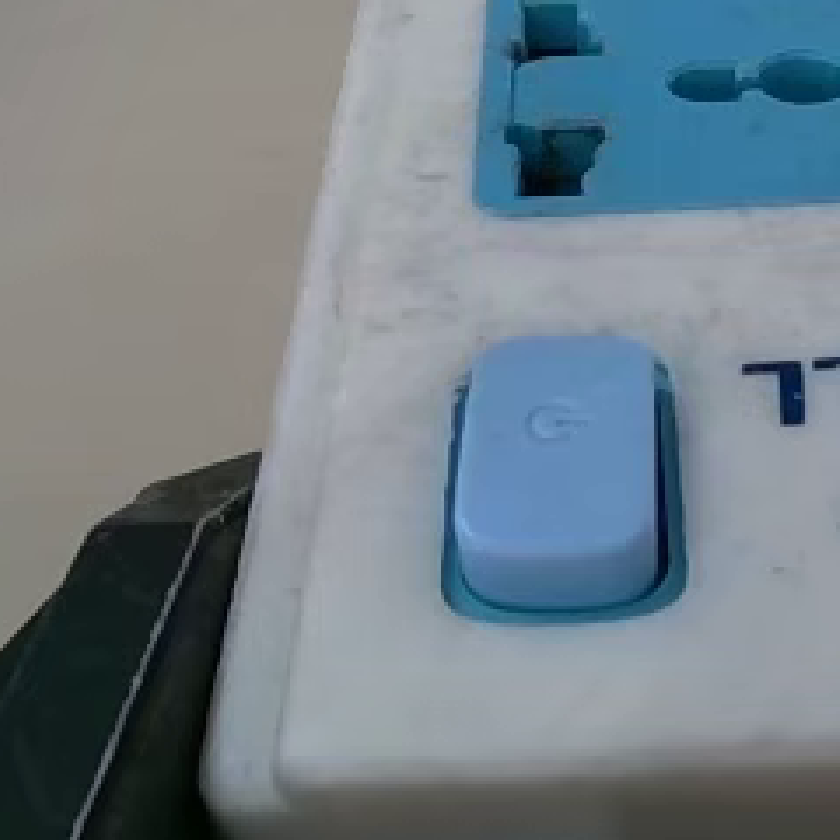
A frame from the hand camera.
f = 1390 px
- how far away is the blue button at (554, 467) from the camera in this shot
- approx. 72mm
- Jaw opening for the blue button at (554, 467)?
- approx. 12mm
